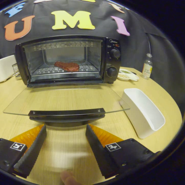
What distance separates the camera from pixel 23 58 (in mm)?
168

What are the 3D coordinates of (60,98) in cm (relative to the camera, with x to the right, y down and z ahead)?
(-8.9, 2.0, 21.6)

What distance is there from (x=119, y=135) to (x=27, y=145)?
0.168 metres

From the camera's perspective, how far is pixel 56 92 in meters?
0.239

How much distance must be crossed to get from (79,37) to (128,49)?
700mm

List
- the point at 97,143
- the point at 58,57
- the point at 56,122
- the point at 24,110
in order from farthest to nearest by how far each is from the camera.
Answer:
1. the point at 58,57
2. the point at 24,110
3. the point at 56,122
4. the point at 97,143

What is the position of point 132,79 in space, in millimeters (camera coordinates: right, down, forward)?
(211, -70, 384)

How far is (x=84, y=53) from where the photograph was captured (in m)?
0.404

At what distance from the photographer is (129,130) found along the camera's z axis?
160 millimetres

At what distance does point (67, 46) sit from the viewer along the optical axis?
25.4 cm

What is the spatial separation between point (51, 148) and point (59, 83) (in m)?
0.216

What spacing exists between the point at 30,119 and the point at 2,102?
204 millimetres

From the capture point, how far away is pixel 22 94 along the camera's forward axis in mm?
204

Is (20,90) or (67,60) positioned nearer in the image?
(20,90)

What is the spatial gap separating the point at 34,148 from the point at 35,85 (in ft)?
0.761

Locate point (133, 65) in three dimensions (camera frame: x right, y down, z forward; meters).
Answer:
(0.472, -0.317, 0.772)

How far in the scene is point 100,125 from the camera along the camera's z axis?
16.6 centimetres

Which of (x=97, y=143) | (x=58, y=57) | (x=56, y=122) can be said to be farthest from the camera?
(x=58, y=57)

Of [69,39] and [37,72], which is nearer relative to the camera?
[69,39]

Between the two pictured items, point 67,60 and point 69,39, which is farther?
point 67,60

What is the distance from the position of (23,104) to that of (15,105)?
1.09 inches

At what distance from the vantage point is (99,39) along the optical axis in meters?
0.205

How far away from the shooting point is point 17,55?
0.488 feet
